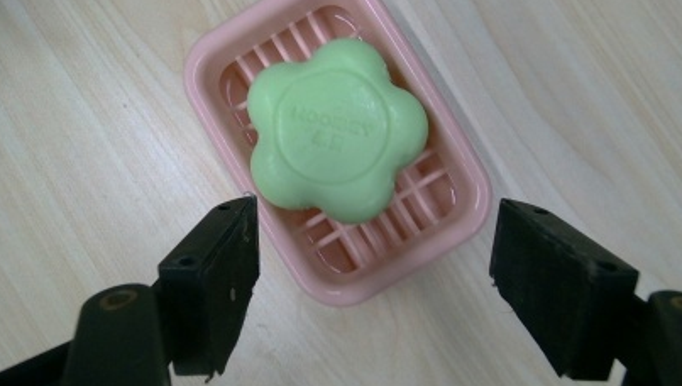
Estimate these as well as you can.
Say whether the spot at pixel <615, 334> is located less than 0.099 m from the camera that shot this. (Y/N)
Y
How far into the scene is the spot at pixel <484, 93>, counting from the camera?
0.170 m
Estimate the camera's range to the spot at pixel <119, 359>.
0.050 m
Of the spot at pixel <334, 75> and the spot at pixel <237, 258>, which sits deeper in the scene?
the spot at pixel <334, 75>
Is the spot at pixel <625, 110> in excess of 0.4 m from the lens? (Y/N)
N
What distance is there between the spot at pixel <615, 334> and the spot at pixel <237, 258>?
0.075 m
